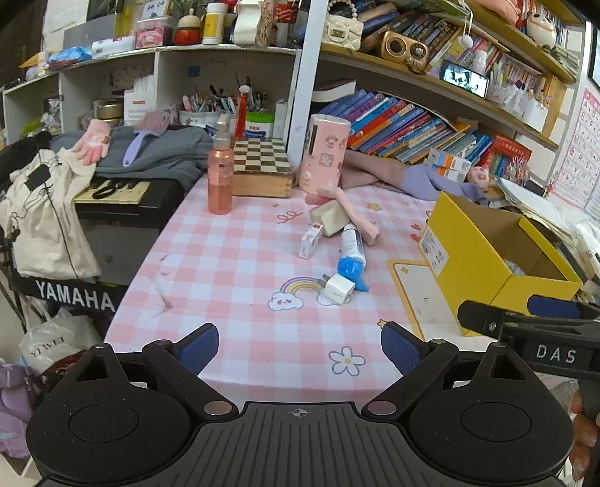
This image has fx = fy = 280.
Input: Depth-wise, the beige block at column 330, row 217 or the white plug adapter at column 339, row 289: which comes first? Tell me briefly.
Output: the white plug adapter
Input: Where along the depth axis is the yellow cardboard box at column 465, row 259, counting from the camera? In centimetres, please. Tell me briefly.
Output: 35.6 centimeters, roughly.
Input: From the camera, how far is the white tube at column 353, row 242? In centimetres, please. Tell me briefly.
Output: 41.3 centimeters from the camera.
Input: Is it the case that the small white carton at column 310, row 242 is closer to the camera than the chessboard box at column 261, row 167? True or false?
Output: True
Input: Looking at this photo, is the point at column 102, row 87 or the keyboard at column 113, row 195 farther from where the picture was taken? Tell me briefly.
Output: The point at column 102, row 87 is more distant.
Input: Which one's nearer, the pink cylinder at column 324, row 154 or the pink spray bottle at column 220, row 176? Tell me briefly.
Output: Should be the pink spray bottle.
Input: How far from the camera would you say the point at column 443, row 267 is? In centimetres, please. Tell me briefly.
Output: 41.2 centimeters or so.
